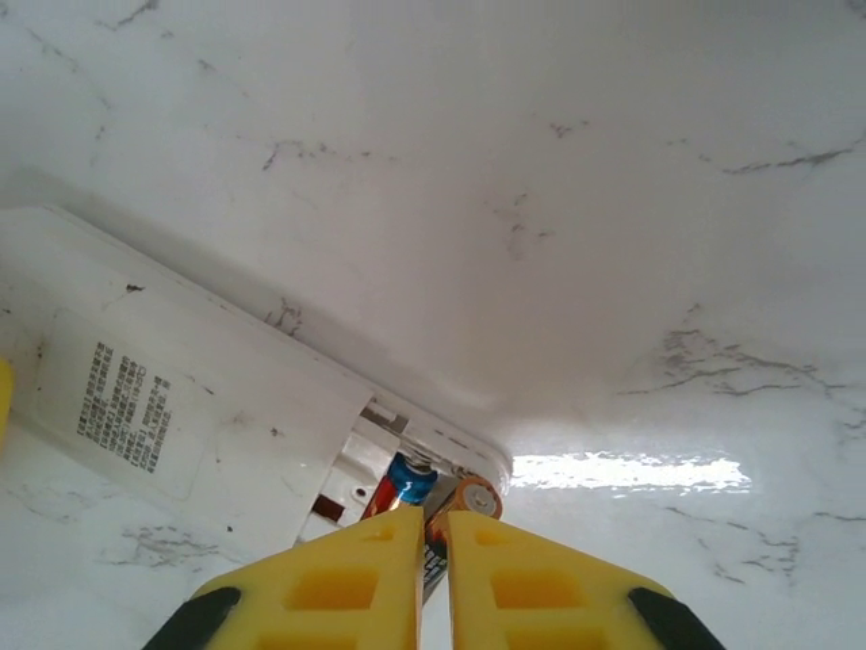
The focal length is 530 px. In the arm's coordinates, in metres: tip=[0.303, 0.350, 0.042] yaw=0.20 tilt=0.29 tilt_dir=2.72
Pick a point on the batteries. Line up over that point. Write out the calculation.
Batteries: at (409, 480)
Going straight down, the gripper lands at: (458, 481)
Gap right in the picture ≈ -0.009 m
Gap up in the picture ≈ 0.000 m
Picture right, in the arm's axes = (cos(yaw), sin(yaw)) = (cos(0.20), sin(0.20)) = (0.980, 0.199)
Picture up, in the arm's axes = (-sin(yaw), cos(yaw)) = (-0.199, 0.980)
Move = gap right · picture right + gap up · picture up = -0.009 · (0.980, 0.199) + 0.000 · (-0.199, 0.980) = (-0.009, -0.002) m
Target = tip + move = (0.303, 0.350) + (-0.009, -0.002) = (0.294, 0.348) m
Length of the move = √((-0.009)² + (-0.002)²) = 0.009 m
Lined up to begin with (within 0.02 m)? 0.009 < 0.02, so yes
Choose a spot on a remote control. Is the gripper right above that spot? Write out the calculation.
Remote control: at (203, 393)
Going straight down, the gripper lands at: (458, 481)
Gap right in the picture ≈ -0.053 m
Gap up in the picture ≈ 0.017 m
Picture right, in the arm's axes = (cos(yaw), sin(yaw)) = (cos(0.20), sin(0.20)) = (0.980, 0.199)
Picture up, in the arm's axes = (-sin(yaw), cos(yaw)) = (-0.199, 0.980)
Move = gap right · picture right + gap up · picture up = -0.053 · (0.980, 0.199) + 0.017 · (-0.199, 0.980) = (-0.055, 0.006) m
Target = tip + move = (0.303, 0.350) + (-0.055, 0.006) = (0.248, 0.356) m
Length of the move = √((-0.055)² + 0.006²) = 0.055 m
Lined up (within 0.02 m)? 0.055 ≥ 0.02, so no
